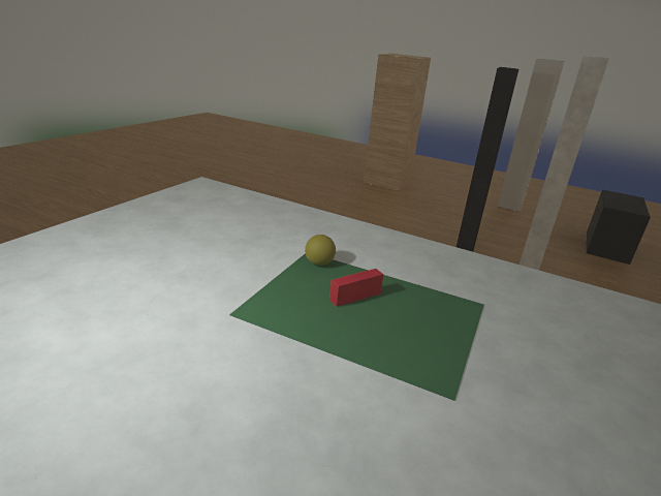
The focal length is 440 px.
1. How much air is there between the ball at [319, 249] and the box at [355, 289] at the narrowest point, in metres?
0.10
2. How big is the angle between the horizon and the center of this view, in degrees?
27
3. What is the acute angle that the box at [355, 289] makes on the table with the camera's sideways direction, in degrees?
32
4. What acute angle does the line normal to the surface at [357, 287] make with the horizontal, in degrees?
0
